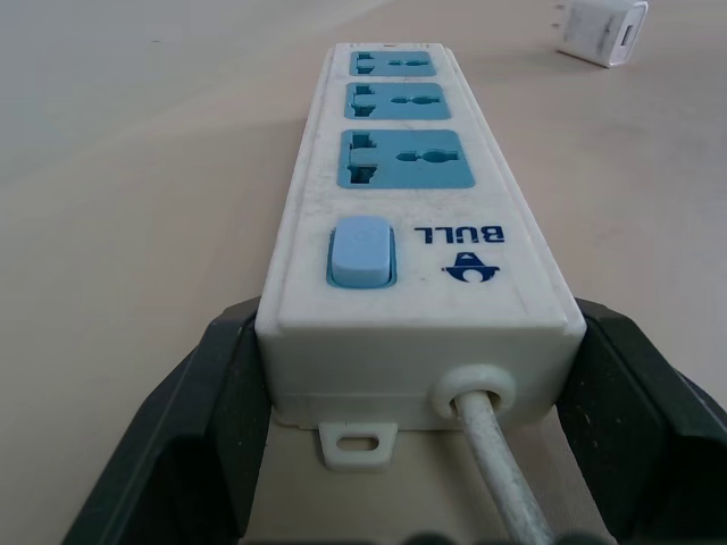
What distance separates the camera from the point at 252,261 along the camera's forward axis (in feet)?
0.44

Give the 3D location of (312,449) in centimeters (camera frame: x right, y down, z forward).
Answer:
(-1.1, 3.6, 9.1)

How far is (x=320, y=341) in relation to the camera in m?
0.08

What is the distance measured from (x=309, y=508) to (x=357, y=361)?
0.099ft

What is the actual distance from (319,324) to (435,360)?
0.84 inches

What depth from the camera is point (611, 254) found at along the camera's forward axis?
14.0 cm

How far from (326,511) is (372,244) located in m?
0.05

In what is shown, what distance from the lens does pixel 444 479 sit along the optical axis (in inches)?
3.38

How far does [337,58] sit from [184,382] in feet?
0.51

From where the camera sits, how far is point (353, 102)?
0.474 feet

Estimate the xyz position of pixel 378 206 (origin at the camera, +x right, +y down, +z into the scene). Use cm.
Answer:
(0.3, -1.5, 9.8)

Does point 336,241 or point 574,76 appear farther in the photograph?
point 574,76

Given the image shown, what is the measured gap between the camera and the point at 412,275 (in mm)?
82

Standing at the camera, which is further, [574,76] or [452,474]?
[574,76]

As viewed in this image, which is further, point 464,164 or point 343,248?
point 464,164

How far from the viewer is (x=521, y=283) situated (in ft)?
0.26

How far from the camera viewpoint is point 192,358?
0.240ft

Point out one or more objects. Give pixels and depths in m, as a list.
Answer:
- white charger (601, 31): 0.277 m
